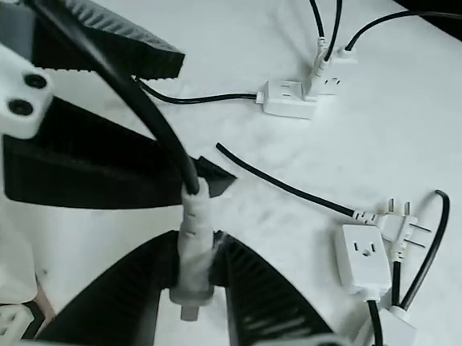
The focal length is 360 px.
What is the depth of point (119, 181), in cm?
10.6
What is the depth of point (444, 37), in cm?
42.5
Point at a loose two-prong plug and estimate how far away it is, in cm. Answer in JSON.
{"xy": [400, 216], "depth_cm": 26.9}
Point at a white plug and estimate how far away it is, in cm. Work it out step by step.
Position in the image: (193, 212)
Edges: (178, 240), (213, 244)
Size in pixels = √((213 - 178)² + (244 - 240)²) = 35 px
Real size ≈ 1.2 cm
Distance from the camera = focal length × real size / size in pixels = 360 × 1.2 / 35 = 12.3 cm
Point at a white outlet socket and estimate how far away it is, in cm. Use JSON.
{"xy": [362, 256], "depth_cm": 25.4}
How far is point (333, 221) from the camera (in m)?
0.292
